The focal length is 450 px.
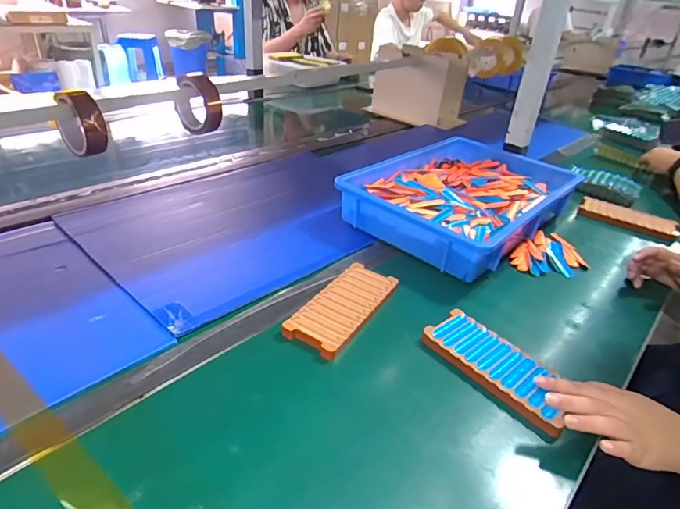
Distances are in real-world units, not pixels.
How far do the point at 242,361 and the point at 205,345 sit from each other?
5.4cm

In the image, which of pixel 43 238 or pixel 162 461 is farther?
pixel 43 238

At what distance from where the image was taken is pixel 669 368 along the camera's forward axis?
2.243 ft

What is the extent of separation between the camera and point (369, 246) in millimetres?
735

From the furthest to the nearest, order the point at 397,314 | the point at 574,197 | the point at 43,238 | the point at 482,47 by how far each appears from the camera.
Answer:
the point at 482,47 → the point at 574,197 → the point at 43,238 → the point at 397,314

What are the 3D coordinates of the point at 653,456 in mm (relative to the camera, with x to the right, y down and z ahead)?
(296, 191, 422)

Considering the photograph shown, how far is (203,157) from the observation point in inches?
41.47

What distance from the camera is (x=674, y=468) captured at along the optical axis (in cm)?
43.1

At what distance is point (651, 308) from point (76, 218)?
93.3 cm

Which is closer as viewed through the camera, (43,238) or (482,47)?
(43,238)

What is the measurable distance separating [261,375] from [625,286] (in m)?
0.605

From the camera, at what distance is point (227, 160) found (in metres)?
1.038

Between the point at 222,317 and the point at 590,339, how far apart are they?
0.482 metres

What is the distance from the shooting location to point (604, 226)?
0.962m

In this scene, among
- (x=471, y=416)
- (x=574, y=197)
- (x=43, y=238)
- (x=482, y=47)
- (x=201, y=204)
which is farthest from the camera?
(x=482, y=47)

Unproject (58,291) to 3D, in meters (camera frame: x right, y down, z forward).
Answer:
(-0.364, 0.048, 0.575)

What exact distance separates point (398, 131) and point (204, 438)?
47.31 inches

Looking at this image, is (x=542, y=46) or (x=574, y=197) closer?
(x=542, y=46)

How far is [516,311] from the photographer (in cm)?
62.5

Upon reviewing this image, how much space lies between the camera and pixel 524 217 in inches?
31.51

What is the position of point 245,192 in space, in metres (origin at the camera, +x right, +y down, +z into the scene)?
(-0.187, -0.124, 0.887)

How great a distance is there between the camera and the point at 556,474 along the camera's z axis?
42.5 centimetres

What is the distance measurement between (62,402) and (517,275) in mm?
630
